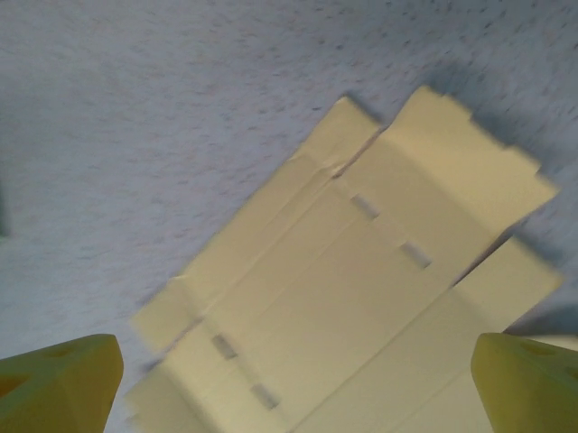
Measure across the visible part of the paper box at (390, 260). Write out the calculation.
Actual size ≈ 23.2 cm
Edges: (193, 260), (539, 260)
Size in pixels = 539 − 193 = 346 px
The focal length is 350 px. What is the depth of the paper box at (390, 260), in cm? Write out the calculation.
Distance = focal length × actual size / size in pixels = 350 × 23.2 / 346 = 23.5 cm
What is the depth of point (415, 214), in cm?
23.0
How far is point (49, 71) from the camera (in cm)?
32.3
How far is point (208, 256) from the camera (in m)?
0.269
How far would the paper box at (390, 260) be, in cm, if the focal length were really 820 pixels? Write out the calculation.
Distance = focal length × actual size / size in pixels = 820 × 23.2 / 346 = 55.0 cm
